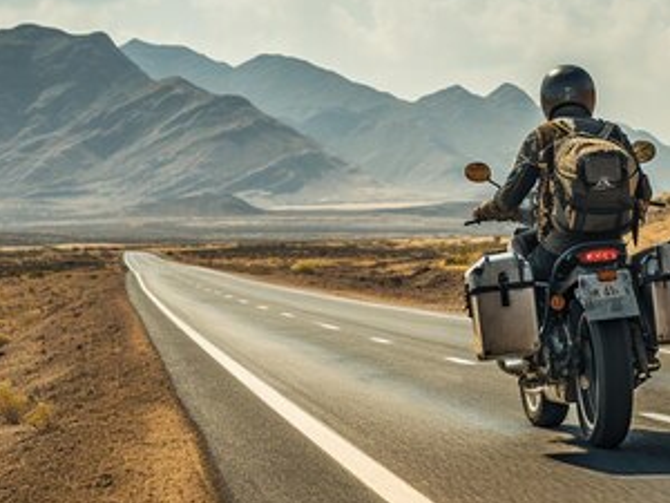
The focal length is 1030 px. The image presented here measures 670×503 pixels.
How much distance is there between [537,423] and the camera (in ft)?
25.2

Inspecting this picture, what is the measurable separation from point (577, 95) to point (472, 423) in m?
2.66

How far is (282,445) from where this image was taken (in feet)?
25.0

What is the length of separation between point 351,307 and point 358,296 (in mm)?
6851

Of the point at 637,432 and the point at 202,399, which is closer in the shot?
the point at 637,432

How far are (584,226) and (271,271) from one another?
182ft

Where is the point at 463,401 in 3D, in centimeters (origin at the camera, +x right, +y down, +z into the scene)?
(116, 136, 928)

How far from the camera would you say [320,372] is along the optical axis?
1242 cm

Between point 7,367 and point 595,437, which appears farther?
point 7,367

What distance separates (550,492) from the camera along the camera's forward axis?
5380 mm

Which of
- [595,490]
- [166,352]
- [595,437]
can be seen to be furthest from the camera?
[166,352]

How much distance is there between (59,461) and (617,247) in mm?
4466

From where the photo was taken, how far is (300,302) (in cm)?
2956

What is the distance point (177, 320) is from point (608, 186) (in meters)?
18.3

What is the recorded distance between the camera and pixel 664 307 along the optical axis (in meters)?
6.62

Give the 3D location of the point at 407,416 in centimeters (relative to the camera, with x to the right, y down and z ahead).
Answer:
(60, 136, 848)

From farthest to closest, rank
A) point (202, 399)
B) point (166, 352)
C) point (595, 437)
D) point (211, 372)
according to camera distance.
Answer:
point (166, 352)
point (211, 372)
point (202, 399)
point (595, 437)

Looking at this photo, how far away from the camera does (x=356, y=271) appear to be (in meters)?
53.6

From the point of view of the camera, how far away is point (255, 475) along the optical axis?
6621 millimetres

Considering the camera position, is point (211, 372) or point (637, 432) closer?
point (637, 432)

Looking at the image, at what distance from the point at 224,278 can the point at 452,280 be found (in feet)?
57.0

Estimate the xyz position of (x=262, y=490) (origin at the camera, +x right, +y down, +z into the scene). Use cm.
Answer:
(-42, 140, 613)

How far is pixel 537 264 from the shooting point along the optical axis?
7.13 meters
